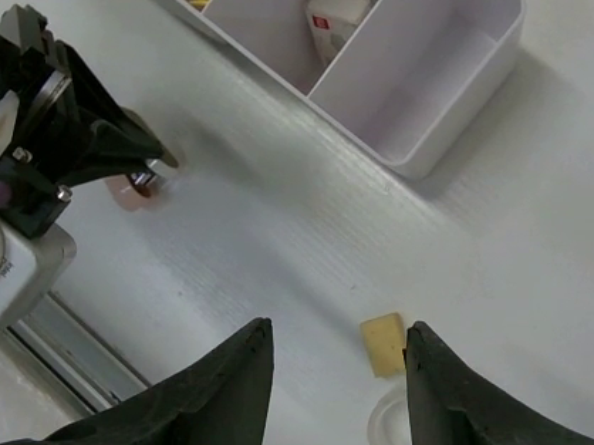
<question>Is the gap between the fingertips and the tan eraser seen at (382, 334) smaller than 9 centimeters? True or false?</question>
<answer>False</answer>
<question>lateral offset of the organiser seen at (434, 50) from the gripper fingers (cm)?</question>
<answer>It comes to 4.7 centimeters to the right.</answer>
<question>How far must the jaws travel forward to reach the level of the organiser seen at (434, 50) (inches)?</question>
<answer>8.4 inches from the fingertips.</answer>
